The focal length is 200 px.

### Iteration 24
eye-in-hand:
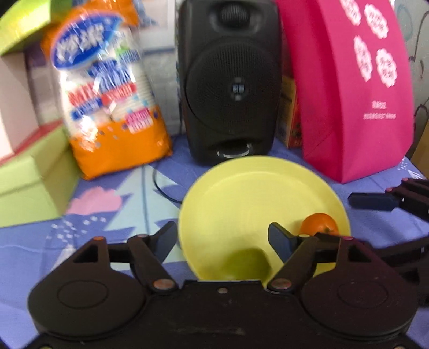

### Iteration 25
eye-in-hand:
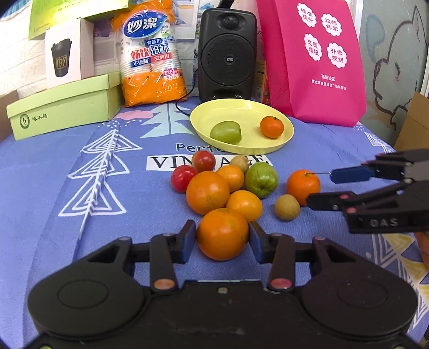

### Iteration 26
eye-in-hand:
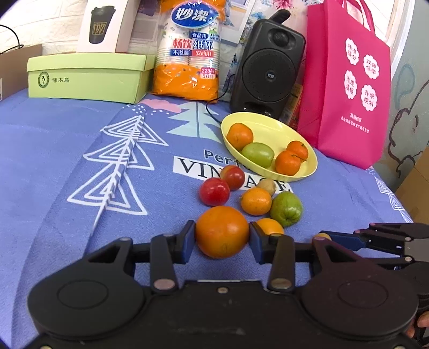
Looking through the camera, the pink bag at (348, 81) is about 38.4 cm away.
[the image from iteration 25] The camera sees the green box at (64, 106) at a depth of 30.3 cm.
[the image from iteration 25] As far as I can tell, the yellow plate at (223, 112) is 41.2 cm from the camera.
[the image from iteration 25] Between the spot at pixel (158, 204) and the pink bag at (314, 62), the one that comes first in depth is the spot at pixel (158, 204).
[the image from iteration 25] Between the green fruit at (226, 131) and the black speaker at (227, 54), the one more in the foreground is the green fruit.
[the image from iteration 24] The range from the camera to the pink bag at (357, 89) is 21.6 cm.
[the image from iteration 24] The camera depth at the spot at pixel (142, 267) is 6.8 cm.
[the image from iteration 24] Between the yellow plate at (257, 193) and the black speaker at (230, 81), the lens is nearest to the black speaker.
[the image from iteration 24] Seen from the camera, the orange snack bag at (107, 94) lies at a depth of 21.9 cm.
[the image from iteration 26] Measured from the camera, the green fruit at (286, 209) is 21.4 cm away.
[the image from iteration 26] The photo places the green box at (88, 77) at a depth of 28.8 cm.
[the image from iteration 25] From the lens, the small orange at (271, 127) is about 33.6 cm away.
